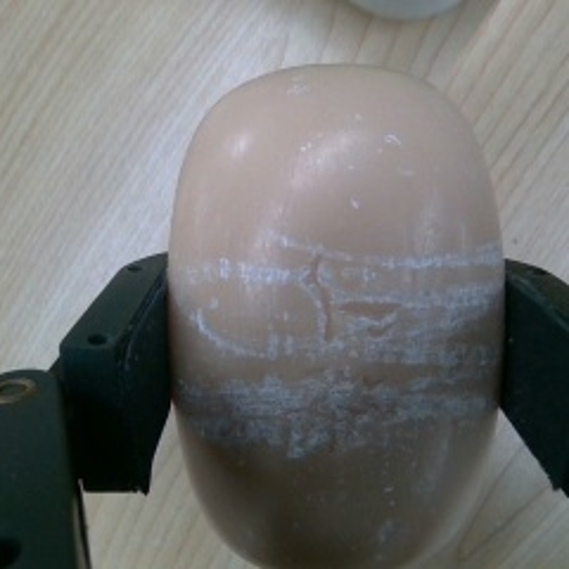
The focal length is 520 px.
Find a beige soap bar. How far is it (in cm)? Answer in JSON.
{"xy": [337, 264], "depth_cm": 6.7}
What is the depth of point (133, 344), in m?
0.069
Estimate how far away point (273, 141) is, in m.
0.070
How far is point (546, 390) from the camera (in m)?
0.072
